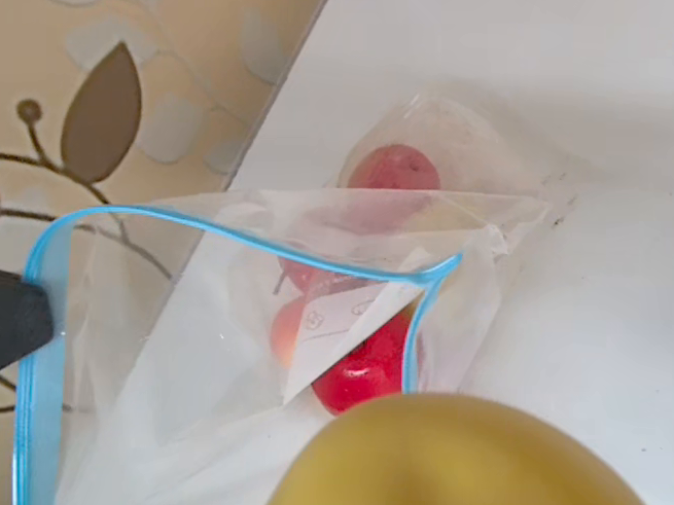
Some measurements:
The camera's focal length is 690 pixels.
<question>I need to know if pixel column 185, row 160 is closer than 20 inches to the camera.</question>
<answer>No.</answer>
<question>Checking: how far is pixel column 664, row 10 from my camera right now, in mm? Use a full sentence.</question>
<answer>Relative to the camera, pixel column 664, row 10 sits at a depth of 429 millimetres.</answer>
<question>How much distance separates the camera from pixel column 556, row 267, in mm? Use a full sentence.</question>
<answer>Pixel column 556, row 267 sits 395 millimetres from the camera.</answer>
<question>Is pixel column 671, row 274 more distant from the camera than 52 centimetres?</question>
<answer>No.</answer>
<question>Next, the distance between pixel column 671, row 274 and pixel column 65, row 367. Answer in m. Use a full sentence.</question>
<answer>Taking depth into account, pixel column 671, row 274 and pixel column 65, row 367 are 0.289 metres apart.</answer>
